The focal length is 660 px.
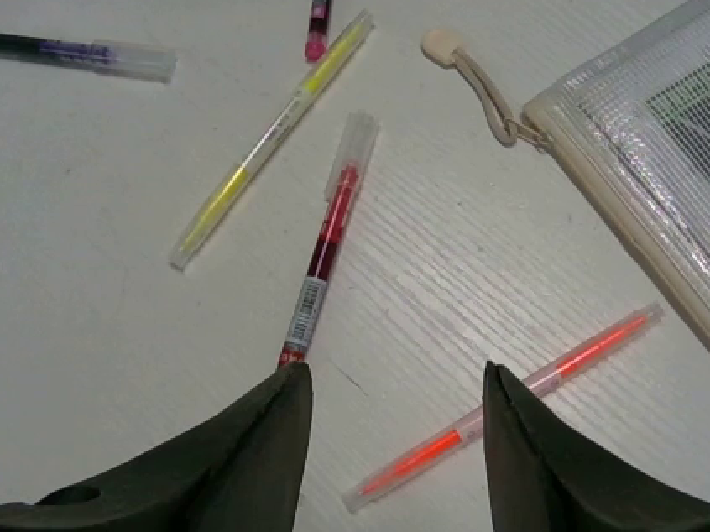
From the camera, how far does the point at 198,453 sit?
93 mm

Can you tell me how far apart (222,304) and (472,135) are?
13.8cm

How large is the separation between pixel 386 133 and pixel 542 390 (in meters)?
0.139

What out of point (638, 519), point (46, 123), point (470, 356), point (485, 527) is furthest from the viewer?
point (46, 123)

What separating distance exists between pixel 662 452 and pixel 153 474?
0.229 metres

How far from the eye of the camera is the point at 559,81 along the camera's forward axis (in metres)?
0.308

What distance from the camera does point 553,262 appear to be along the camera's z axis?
0.283 metres

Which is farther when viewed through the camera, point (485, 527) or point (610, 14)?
point (610, 14)

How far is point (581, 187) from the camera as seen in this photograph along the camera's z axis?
29.3cm

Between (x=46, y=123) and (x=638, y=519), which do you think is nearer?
(x=638, y=519)

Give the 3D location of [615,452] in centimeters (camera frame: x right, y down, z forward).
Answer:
(10.6, 7.6, 25.4)

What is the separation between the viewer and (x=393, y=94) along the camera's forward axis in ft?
1.051

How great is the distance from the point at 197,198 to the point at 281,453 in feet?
0.711

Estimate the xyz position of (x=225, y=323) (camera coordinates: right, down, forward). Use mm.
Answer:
(-56, 25, 295)

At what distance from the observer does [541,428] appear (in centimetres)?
10.0

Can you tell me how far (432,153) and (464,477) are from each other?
0.146 m

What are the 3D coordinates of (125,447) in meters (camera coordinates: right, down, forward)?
(-0.097, 0.077, 0.283)

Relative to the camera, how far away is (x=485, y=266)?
0.287 metres

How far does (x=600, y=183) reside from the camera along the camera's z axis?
28.8cm

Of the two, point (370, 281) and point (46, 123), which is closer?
point (370, 281)

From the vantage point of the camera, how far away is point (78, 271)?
12.30 inches

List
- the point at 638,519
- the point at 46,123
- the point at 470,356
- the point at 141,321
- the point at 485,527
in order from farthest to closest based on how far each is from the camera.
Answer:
the point at 46,123
the point at 141,321
the point at 470,356
the point at 485,527
the point at 638,519

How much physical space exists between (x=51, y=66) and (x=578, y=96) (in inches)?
10.26
